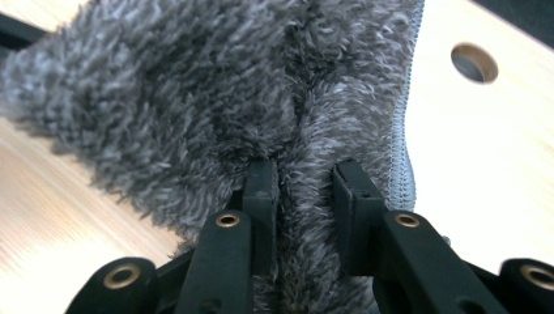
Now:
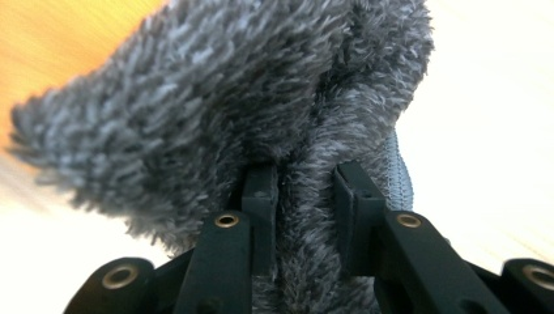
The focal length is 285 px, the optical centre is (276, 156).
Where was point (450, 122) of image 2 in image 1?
[432, 195]
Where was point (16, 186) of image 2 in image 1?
[90, 220]
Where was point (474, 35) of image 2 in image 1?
[451, 129]
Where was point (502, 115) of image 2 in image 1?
[472, 193]
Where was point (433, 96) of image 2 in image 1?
[420, 174]
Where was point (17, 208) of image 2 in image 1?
[89, 238]
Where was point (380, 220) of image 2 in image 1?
on the gripper
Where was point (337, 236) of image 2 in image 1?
on the gripper
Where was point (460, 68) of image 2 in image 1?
[441, 154]
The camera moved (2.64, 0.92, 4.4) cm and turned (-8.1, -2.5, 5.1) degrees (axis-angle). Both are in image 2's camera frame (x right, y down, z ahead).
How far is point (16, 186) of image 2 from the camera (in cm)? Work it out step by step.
In image 1: (90, 220)
Lens distortion: small
With the camera's turn undone = (90, 220) rotated by (8.1, 2.5, -5.1) degrees = (116, 192)
Parallax in x = 116 - 16 = 100 px
Pixels from centre = 116 - 276 = -160 px
Depth = (focal length · move right - pixels from centre · move ahead) / parallax = (285 · 2.64 - (-160) · 4.4) / 100 = (752.4 - (-704)) / 100 = 1456.4 / 100 = 14.6 cm
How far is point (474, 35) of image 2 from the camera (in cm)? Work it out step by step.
In image 1: (451, 129)
Lens distortion: small
With the camera's turn undone = (451, 129) rotated by (8.1, 2.5, -5.1) degrees = (469, 69)
Parallax in y = 69 - 35 = 34 px
Pixels from centre = 69 - 156 = -87 px
Depth = (focal length · move down - pixels from centre · move ahead) / parallax = (285 · 0.92 - (-87) · 4.4) / 34 = (262.2 - (-382.8)) / 34 = 645 / 34 = 19.0 cm
